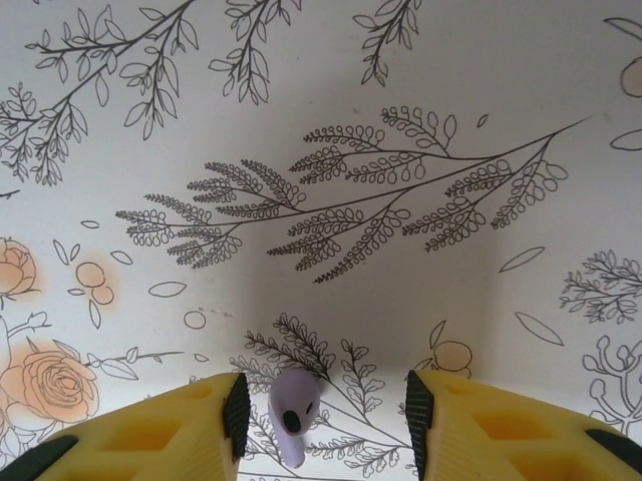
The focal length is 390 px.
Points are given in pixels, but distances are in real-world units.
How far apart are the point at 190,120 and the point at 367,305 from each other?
0.205 ft

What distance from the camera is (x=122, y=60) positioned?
0.092 m

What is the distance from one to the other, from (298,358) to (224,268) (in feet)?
0.103

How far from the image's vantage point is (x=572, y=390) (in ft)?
0.317

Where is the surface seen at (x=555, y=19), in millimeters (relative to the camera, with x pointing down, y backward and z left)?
(-44, -77, -46)

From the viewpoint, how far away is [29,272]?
0.365 ft

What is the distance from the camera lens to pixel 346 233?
0.095m

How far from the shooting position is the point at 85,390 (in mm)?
120

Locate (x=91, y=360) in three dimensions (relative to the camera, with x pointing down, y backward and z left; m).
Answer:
(0.036, -0.116, 0.070)

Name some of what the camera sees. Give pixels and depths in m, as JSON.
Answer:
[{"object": "lilac earbud", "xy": [293, 411], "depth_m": 0.094}]

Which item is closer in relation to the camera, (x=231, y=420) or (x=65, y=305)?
(x=231, y=420)

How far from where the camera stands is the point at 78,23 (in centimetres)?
9.1

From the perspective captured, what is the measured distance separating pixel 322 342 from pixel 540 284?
0.055 meters

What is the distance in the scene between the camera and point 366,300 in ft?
0.323

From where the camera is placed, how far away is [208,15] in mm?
87

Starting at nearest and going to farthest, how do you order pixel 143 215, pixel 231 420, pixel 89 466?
pixel 89 466 → pixel 231 420 → pixel 143 215

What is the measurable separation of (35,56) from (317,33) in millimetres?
70

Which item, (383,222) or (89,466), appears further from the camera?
(383,222)
